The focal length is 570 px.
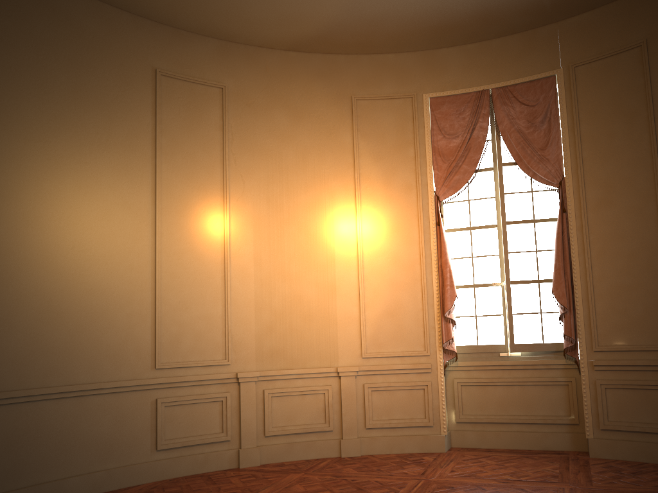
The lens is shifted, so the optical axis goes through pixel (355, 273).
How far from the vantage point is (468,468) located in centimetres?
501

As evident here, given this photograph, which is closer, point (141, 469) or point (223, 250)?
point (141, 469)

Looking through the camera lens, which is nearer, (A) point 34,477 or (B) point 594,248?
(A) point 34,477

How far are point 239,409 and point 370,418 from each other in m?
1.32

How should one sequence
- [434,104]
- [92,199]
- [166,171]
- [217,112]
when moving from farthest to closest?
[434,104], [217,112], [166,171], [92,199]

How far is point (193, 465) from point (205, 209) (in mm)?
2397

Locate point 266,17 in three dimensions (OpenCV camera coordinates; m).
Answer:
(-0.85, -2.45, 5.47)

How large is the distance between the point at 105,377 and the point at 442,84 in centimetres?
441

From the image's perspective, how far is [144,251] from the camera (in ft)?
16.9

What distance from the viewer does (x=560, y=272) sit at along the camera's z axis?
5442 mm

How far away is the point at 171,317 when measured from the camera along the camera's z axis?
524cm

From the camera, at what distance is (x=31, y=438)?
4.29 m

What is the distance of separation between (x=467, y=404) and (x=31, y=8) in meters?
5.34

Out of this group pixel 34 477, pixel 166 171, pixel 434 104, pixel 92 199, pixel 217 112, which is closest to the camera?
pixel 34 477

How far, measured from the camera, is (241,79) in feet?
19.3

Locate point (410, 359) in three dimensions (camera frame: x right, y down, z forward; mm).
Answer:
(573, 897, 5869)

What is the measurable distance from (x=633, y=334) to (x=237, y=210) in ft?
12.8

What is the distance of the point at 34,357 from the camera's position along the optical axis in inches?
172

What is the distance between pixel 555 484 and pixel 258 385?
9.22 ft

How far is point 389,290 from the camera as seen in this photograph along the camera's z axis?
5955 mm

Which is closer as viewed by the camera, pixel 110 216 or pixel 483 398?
pixel 110 216

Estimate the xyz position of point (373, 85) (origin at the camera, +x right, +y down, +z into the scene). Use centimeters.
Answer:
(20, -205, 621)

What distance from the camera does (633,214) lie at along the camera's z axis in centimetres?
519
